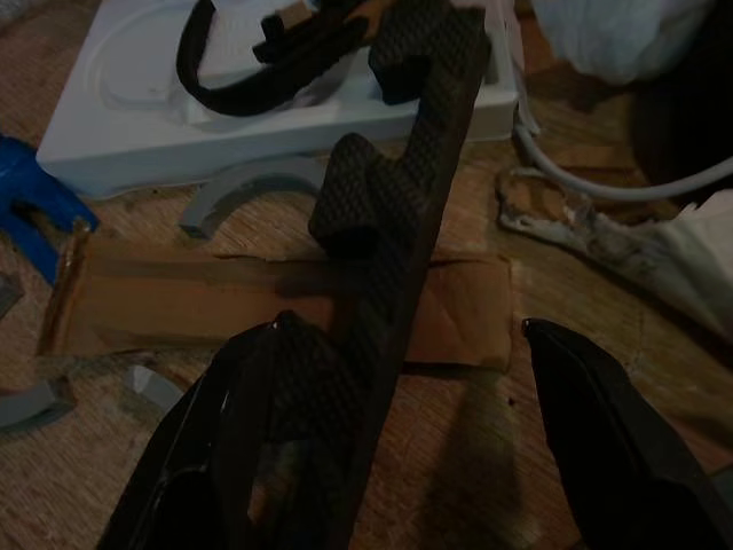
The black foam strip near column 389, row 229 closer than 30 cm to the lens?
yep
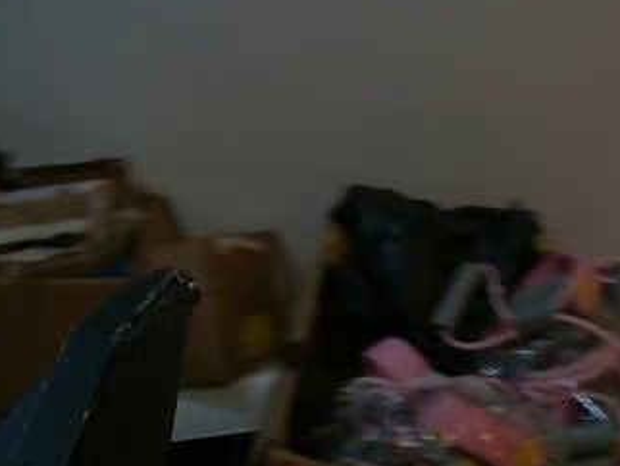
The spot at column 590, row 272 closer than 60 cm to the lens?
nope
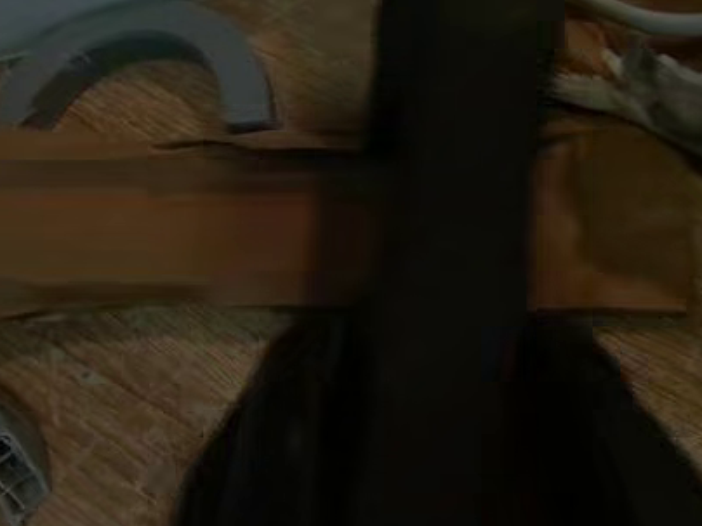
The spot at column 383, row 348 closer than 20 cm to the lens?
yep
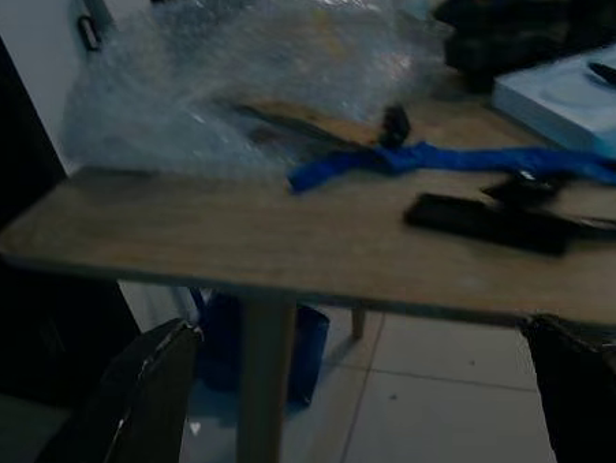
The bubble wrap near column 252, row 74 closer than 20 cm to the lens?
nope
